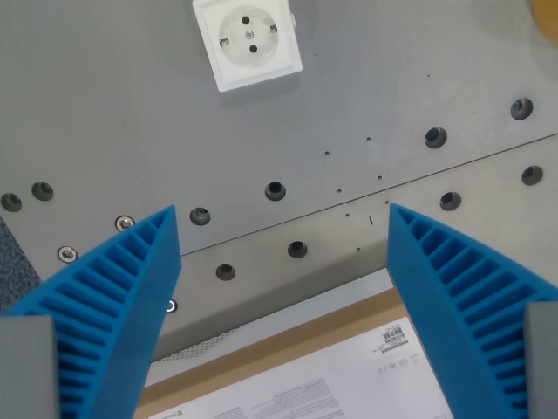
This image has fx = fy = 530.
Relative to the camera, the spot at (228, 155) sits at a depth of 44.1 centimetres.
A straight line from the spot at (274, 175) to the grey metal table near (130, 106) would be 12.9 centimetres long.
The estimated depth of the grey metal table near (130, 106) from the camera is 42.2 centimetres.
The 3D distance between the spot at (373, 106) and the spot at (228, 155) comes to 12.5 centimetres.
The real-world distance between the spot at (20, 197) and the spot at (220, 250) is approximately 17.5 centimetres.
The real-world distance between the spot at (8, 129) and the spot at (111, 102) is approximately 8.7 centimetres.
